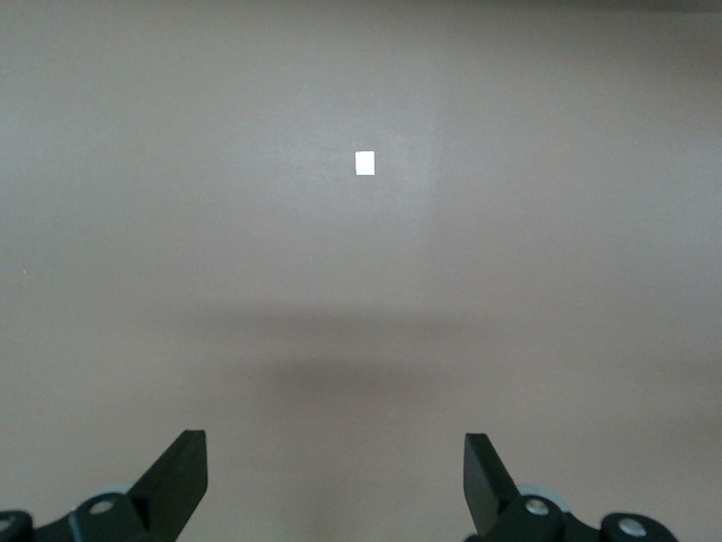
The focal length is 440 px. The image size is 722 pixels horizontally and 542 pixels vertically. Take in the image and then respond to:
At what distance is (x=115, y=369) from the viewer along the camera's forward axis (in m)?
0.611

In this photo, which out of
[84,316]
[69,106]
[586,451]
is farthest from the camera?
[586,451]

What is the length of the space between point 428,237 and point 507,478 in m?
0.491

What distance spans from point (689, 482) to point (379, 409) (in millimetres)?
485

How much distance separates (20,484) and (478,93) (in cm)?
84.7

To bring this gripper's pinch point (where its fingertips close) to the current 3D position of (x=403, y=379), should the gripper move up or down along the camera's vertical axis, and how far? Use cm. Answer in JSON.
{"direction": "down", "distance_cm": 8.6}

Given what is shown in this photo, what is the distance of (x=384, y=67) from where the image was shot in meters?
0.564

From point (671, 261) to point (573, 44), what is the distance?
1.067 ft

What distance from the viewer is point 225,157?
22.62 inches

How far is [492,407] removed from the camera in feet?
2.069

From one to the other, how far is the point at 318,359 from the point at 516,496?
51.6 cm

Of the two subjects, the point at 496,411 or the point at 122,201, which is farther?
the point at 496,411

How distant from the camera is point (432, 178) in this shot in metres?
0.585

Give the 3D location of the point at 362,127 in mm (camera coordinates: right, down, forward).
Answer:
(-2, -195, 573)

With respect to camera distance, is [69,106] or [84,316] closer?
[69,106]

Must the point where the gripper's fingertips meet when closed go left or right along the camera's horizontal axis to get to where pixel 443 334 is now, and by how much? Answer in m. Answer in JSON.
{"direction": "right", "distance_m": 0.122}

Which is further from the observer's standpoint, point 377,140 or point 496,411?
point 496,411

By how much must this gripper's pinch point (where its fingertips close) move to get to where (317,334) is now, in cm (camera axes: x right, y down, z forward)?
(-5.5, 2.0, 44.6)

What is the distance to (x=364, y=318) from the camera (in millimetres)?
609

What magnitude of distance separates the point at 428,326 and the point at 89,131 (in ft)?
1.705

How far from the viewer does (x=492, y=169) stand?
0.585 metres

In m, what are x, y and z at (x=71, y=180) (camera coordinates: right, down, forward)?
(-0.388, -0.127, 0.574)

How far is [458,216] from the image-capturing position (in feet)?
1.944

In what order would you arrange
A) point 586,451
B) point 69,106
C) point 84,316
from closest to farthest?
point 69,106
point 84,316
point 586,451

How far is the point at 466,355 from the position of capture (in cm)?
61.9

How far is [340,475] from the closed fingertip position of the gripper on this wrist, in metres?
0.530

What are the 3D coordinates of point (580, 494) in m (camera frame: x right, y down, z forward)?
(0.325, 0.328, 0.653)
